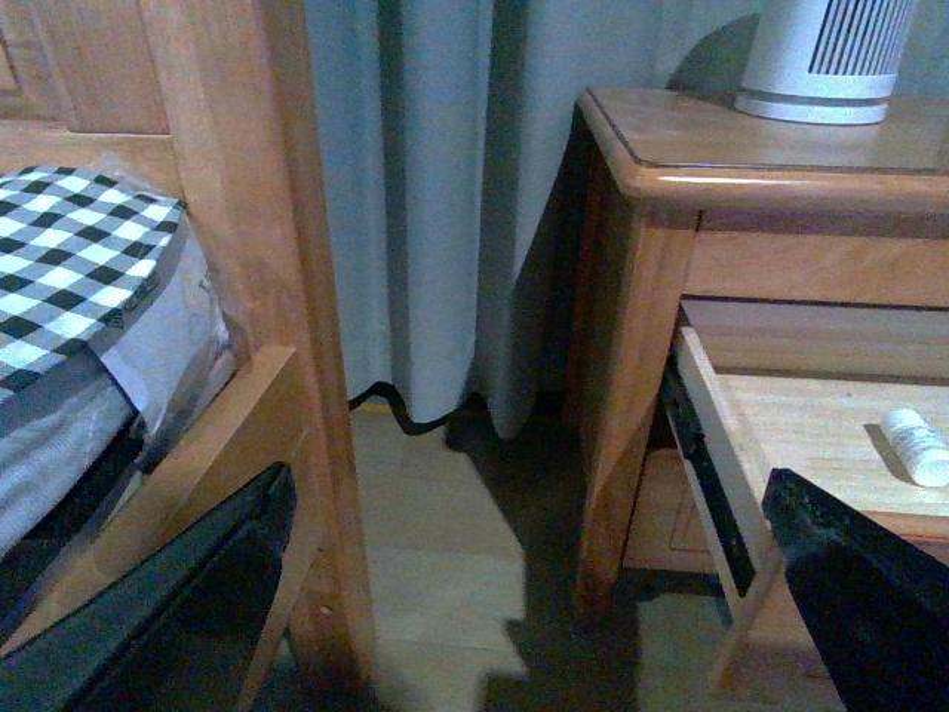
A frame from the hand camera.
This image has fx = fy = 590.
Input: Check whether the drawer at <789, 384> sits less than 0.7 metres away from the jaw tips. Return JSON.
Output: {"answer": true}
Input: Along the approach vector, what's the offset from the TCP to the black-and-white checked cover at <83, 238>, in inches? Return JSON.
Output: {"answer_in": 7.3}
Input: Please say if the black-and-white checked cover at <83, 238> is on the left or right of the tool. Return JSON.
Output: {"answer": "left"}
